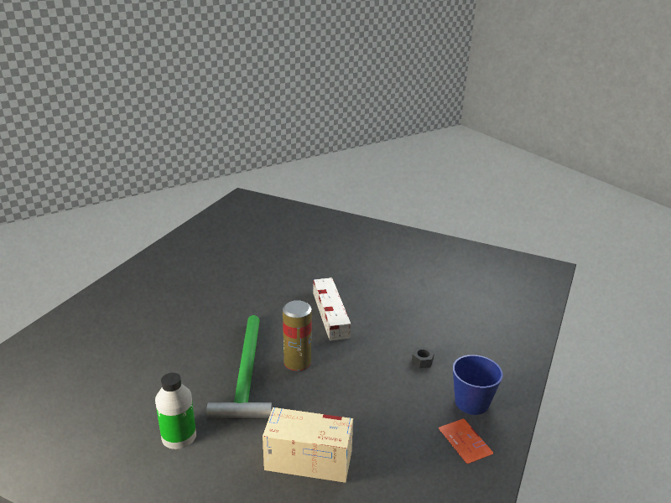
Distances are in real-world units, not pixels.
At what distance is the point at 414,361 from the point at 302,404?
243 millimetres

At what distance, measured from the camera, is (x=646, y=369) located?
2.565 metres

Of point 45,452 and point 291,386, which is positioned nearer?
point 45,452

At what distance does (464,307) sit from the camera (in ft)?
4.560

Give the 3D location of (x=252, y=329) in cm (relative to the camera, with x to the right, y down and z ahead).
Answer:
(-16.8, 15.9, 125.9)

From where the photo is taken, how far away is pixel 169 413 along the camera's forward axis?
979 millimetres

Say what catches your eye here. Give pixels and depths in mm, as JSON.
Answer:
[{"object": "can", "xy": [297, 335], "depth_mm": 1143}, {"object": "bottle", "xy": [175, 412], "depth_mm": 980}, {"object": "cup", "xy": [475, 375], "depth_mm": 1137}, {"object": "card", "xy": [465, 441], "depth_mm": 1046}]

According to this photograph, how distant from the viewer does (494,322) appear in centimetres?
134.3

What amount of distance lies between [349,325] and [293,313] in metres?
0.178

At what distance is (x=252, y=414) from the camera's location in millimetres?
1067

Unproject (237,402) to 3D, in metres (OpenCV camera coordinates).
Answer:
(-0.170, 0.263, 1.078)

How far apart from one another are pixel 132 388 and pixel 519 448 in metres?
0.693

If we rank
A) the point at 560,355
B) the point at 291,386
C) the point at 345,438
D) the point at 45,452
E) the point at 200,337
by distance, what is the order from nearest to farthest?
the point at 345,438 → the point at 45,452 → the point at 291,386 → the point at 200,337 → the point at 560,355

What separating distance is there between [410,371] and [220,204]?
2.863ft

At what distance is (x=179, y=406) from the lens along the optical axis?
0.979 meters

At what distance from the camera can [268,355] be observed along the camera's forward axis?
1.229 m

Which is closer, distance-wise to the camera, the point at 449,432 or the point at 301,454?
the point at 301,454

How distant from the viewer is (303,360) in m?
1.176
